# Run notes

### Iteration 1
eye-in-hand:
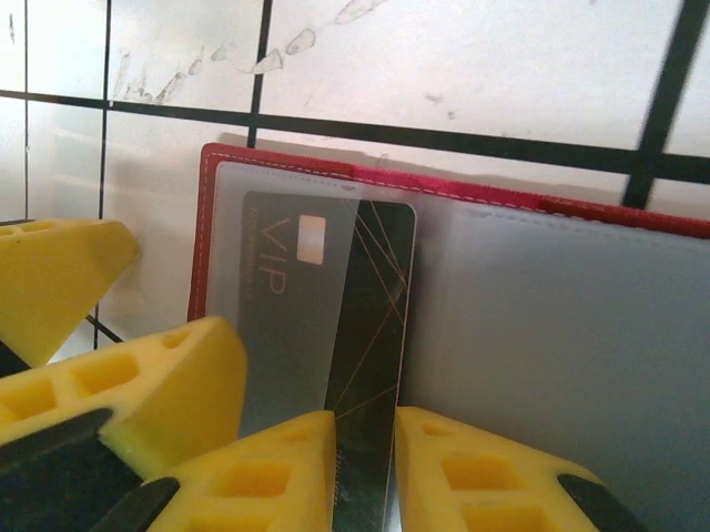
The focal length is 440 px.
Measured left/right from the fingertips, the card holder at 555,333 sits 0.03m to the right.

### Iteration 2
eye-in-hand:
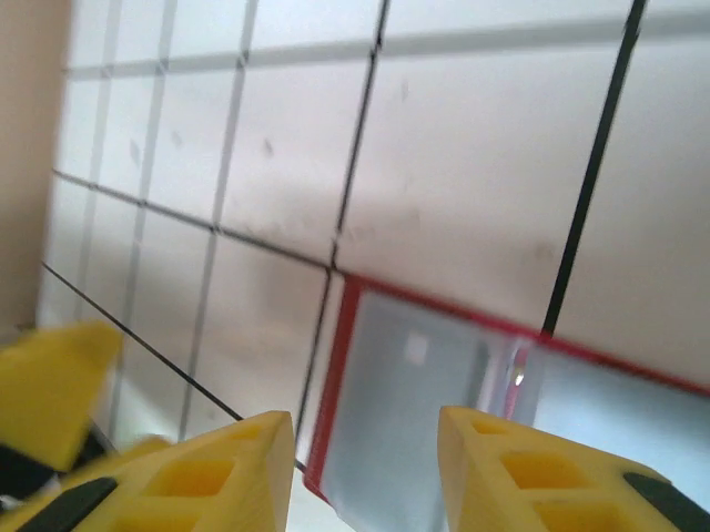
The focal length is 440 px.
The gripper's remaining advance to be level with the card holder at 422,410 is 0.06m.
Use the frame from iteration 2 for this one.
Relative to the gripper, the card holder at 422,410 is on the right.
